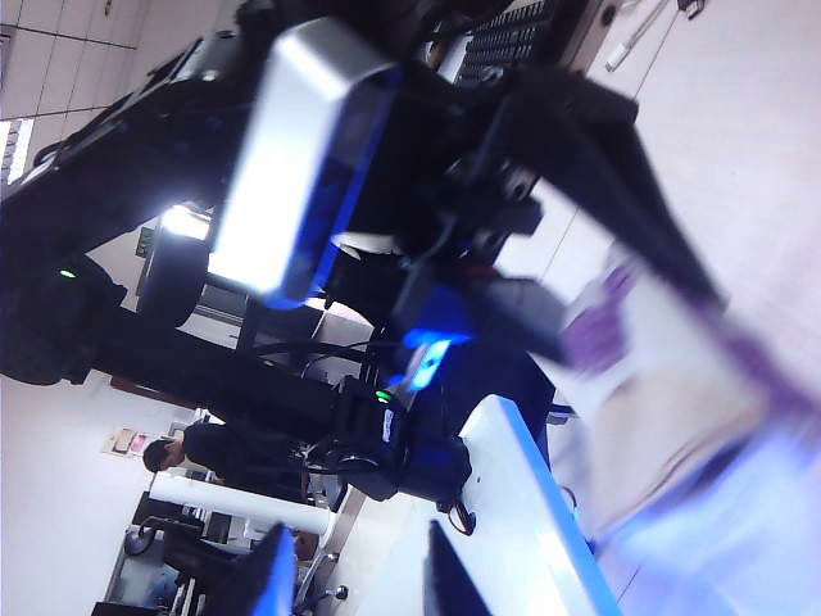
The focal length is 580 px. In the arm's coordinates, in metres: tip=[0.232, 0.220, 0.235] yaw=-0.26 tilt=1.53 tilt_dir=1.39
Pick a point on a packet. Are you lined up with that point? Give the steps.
Packet: pixel (648, 372)
Going straight down, the gripper lands: right of the picture
Gap right in the picture ≈ 0.022 m, after correcting for the viewing angle (in raw pixels, the point is left of the landing spot)
Gap up in the picture ≈ 0.047 m
Picture right, in the arm's axes = (cos(yaw), sin(yaw)) = (cos(-0.26), sin(-0.26)) = (0.966, -0.257)
Picture up, in the arm's axes = (-sin(yaw), cos(yaw)) = (0.257, 0.966)
Move = gap right × picture right + gap up × picture up = 0.022 × (0.966, -0.257) + 0.047 × (0.257, 0.966) = (0.033, 0.040) m
New position = tip + move = (0.232, 0.220) + (0.033, 0.040) = (0.265, 0.260) m
Distance to move = √(0.033² + 0.040²) = 0.052 m
Lined up (within 0.02 m)? 0.052 ≥ 0.02, so no
